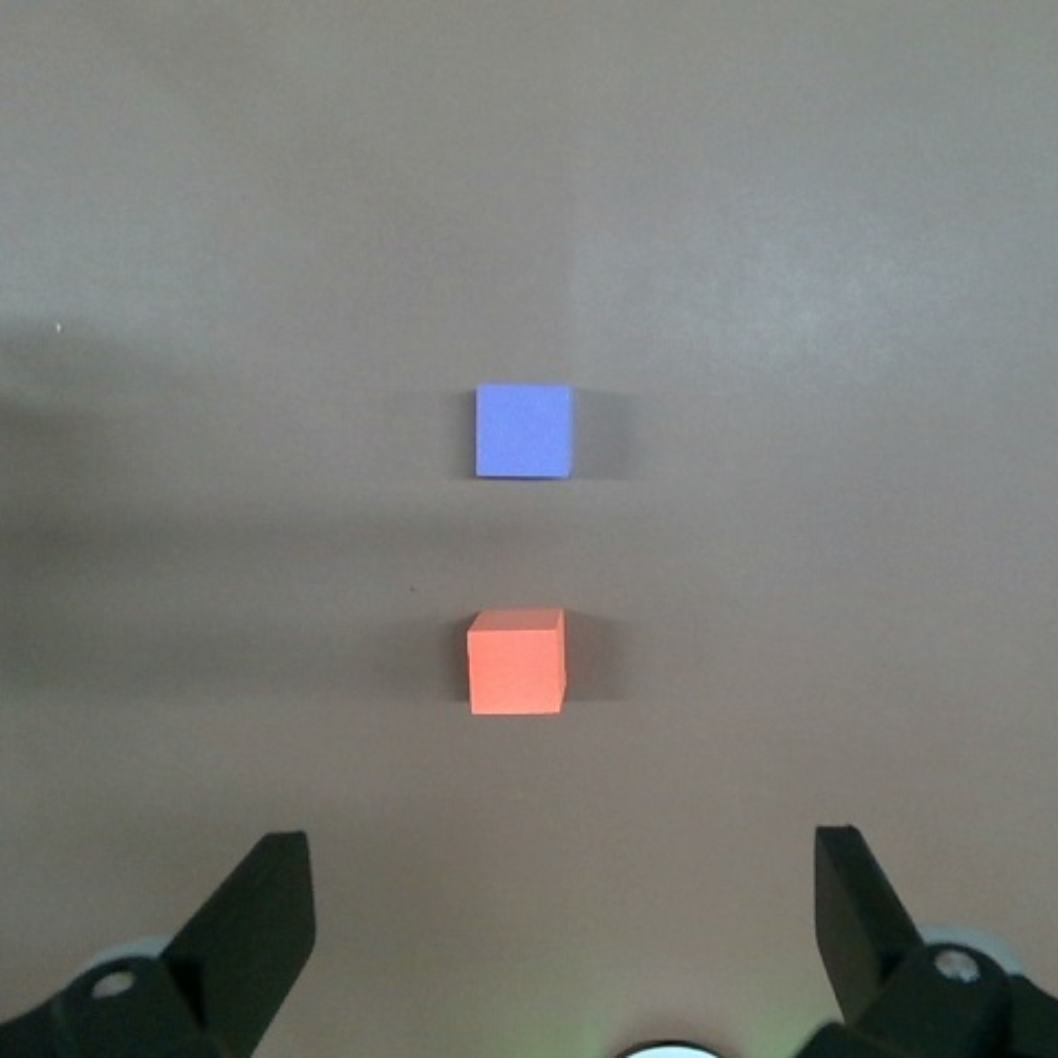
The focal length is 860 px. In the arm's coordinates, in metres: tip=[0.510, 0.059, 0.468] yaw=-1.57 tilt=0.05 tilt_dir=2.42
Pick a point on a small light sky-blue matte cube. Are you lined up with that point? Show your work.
Small light sky-blue matte cube: at (523, 419)
Going straight down, the gripper lands at: (620, 515)
Gap right in the picture: about -0.061 m
Gap up in the picture: about 0.072 m
Picture right, in the arm's axes = (cos(yaw), sin(yaw)) = (cos(-1.57), sin(-1.57)) = (0.001, -1.000)
Picture up, in the arm's axes = (-sin(yaw), cos(yaw)) = (1.000, 0.001)
Move = gap right * picture right + gap up * picture up = -0.061 * (0.001, -1.000) + 0.072 * (1.000, 0.001) = (0.072, 0.061) m
New position = tip + move = (0.510, 0.059) + (0.072, 0.061) = (0.582, 0.120) m
Length of the move = sqrt(0.072^2 + 0.061^2) = 0.094 m
Lined up (within 0.02 m)? 0.094 >= 0.02, so no
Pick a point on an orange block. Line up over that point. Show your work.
Orange block: at (514, 644)
Going straight down, the gripper lands at: (620, 515)
Gap right in the picture: about -0.072 m
Gap up in the picture: about -0.081 m
Picture right, in the arm's axes = (cos(yaw), sin(yaw)) = (cos(-1.57), sin(-1.57)) = (0.001, -1.000)
Picture up, in the arm's axes = (-sin(yaw), cos(yaw)) = (1.000, 0.001)
Move = gap right * picture right + gap up * picture up = -0.072 * (0.001, -1.000) + (-0.081) * (1.000, 0.001) = (-0.081, 0.072) m
New position = tip + move = (0.510, 0.059) + (-0.081, 0.072) = (0.429, 0.131) m
Length of the move = sqrt((-0.081)^2 + 0.072^2) = 0.108 m
Lined up before moving (within 0.02 m)? 0.108 >= 0.02, so no
